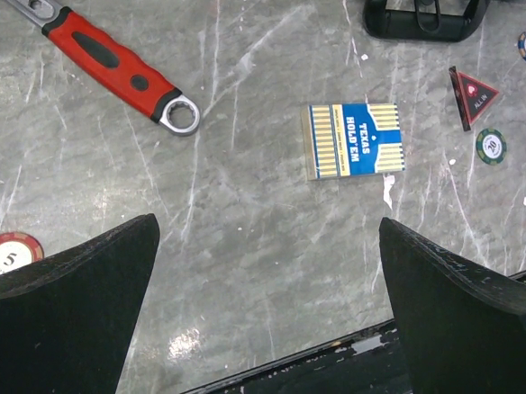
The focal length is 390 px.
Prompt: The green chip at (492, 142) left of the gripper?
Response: no

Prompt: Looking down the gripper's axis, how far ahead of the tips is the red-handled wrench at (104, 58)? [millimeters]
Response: 180 mm

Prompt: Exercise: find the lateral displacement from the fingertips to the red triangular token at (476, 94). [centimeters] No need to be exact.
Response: right 21 cm

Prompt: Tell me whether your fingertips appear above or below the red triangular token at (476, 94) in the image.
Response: below

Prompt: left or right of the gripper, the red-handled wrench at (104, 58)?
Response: left

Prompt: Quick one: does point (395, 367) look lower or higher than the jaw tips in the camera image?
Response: lower

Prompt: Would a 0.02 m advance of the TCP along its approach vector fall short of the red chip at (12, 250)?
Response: yes

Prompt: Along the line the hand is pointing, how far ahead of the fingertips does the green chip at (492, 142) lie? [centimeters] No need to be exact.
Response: 22 cm

